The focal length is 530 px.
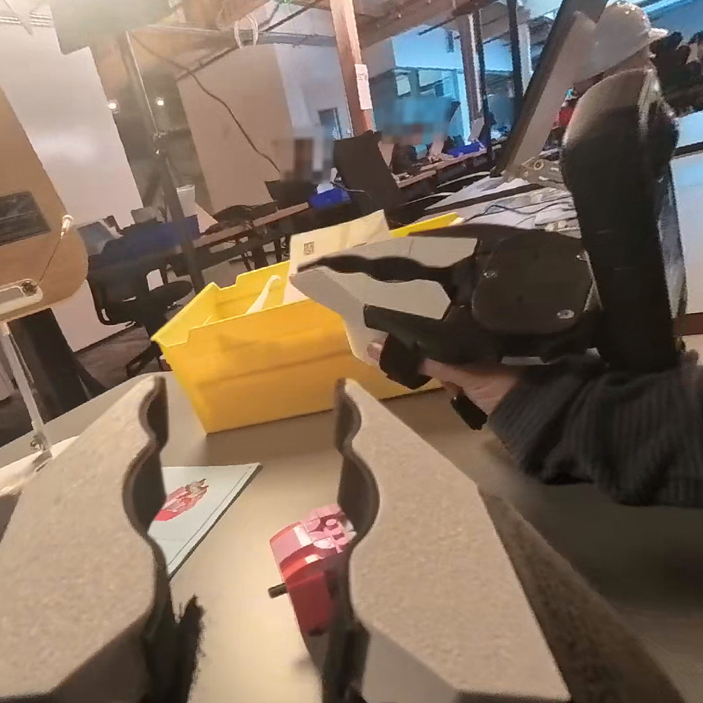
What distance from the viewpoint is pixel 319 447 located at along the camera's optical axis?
401 mm

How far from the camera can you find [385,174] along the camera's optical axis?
254.7cm

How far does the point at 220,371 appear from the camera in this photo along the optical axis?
0.44 m

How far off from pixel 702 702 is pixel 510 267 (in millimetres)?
192

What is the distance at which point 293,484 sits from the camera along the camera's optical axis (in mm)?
354

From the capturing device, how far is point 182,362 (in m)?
0.44

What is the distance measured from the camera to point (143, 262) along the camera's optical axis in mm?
2385

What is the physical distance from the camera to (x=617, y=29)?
190.6 centimetres

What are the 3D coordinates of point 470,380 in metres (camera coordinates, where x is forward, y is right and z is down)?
(0.303, 0.060, 0.020)

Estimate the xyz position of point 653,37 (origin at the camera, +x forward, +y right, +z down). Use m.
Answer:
(1.928, 0.846, -0.885)

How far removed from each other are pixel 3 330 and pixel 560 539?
1.500ft

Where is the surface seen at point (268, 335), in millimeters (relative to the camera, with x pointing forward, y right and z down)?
(432, -71, -9)

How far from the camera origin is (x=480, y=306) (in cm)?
27.4

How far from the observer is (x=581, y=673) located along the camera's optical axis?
6.5 cm
